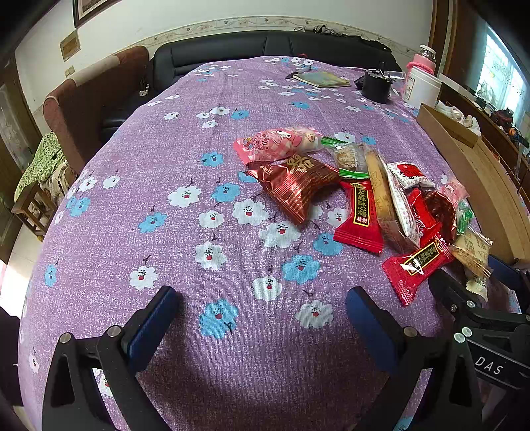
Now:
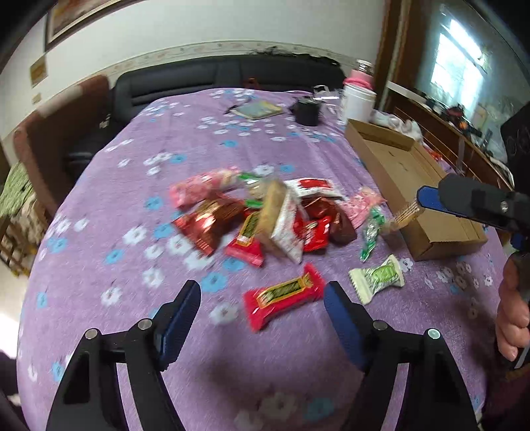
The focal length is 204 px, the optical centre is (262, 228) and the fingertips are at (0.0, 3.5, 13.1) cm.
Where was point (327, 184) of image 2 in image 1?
[420, 171]
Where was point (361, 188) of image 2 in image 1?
[445, 176]
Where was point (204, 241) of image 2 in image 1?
[296, 209]
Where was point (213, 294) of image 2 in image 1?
[300, 284]
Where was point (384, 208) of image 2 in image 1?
[468, 203]
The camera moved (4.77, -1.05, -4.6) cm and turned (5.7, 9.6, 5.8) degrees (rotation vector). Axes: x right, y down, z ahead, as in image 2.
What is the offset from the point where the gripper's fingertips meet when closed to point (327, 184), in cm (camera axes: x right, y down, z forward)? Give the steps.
In image 1: (420, 171)
Lens distortion: too large to triangulate
Depth by eye ≈ 24.8 cm
Right of the camera ≈ 8.4 cm
Down from the camera ≈ -5.6 cm
From the fingertips = (right, down, depth) - fingertips = (8.4, -5.6, 24.8) - (0.0, 3.5, 13.1) = (8.4, -9.1, 11.7) cm
Would closing now pinch that exact spot? no
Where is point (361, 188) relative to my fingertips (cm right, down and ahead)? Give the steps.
In image 1: (445, 176)
Lens distortion: too large to triangulate
Depth by eye ≈ 24.2 cm
Right of the camera ≈ 13.1 cm
Down from the camera ≈ -5.3 cm
From the fingertips = (right, down, depth) - fingertips = (13.1, -5.3, 24.2) - (0.0, 3.5, 13.1) = (13.1, -8.8, 11.1) cm
Would closing now pinch that exact spot? no
